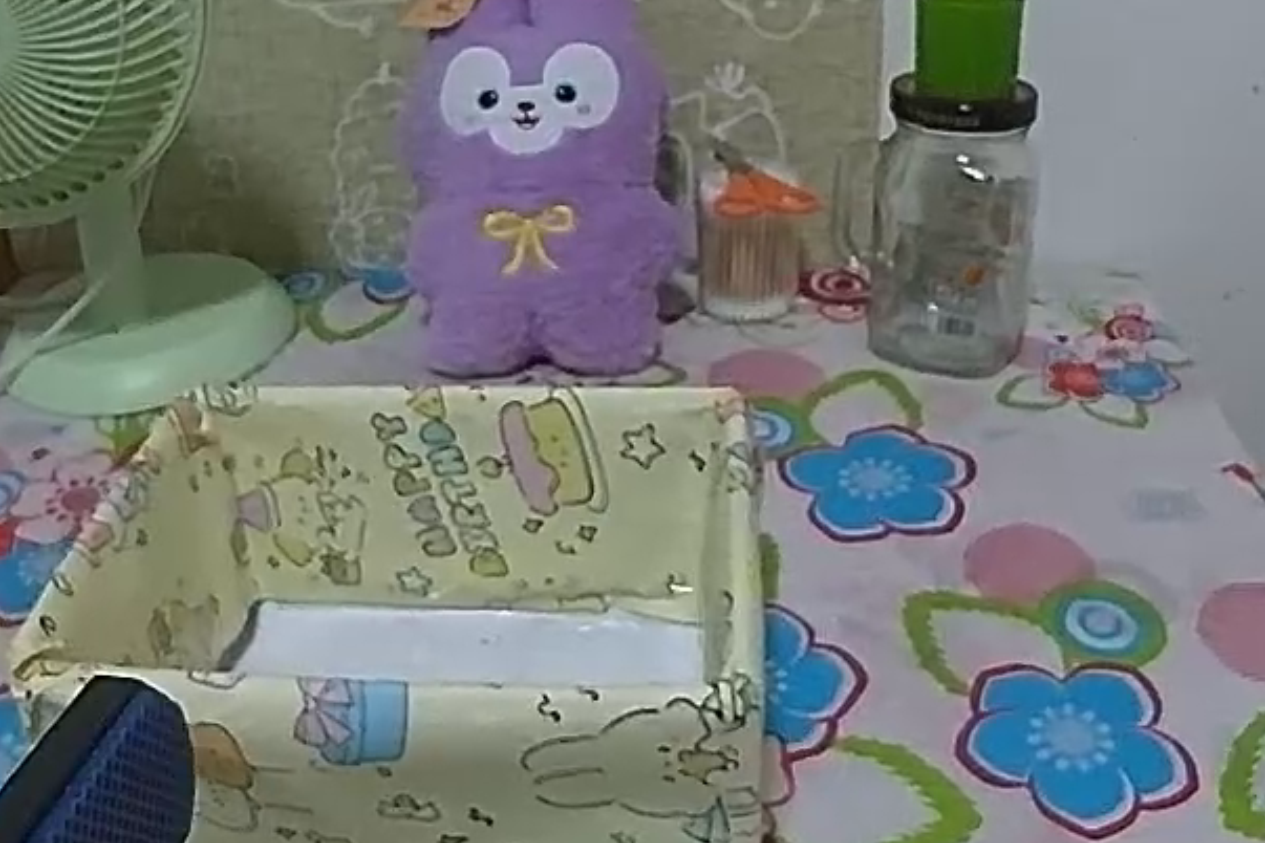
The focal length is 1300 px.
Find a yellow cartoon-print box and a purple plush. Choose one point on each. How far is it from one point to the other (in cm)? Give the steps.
Yellow cartoon-print box: at (353, 800), depth: about 29.7 cm
Purple plush: at (540, 250), depth: about 62.1 cm
Gap across the image: about 15.3 cm
Depth gap = 62.1 - 29.7 = 32.4 cm
Distance = sqrt(gap across the image^2 + depth gap^2) = sqrt(15.3^2 + 32.4^2) = 35.8 cm
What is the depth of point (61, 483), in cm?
54.2
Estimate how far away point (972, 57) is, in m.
0.58
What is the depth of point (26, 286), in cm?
75.3
